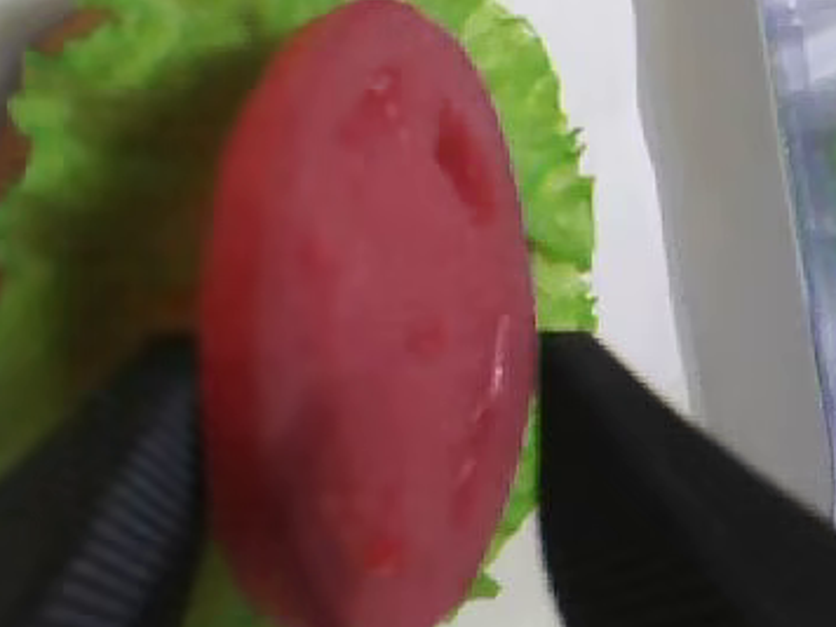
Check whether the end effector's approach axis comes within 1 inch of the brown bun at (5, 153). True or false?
false

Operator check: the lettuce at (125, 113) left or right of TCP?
My answer: left.

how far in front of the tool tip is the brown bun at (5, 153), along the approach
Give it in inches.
Approx. 1.1 inches.

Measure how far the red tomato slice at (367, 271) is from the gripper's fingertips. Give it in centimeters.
It measures 1.6 centimeters.

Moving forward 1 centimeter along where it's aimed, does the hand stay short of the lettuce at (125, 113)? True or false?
true

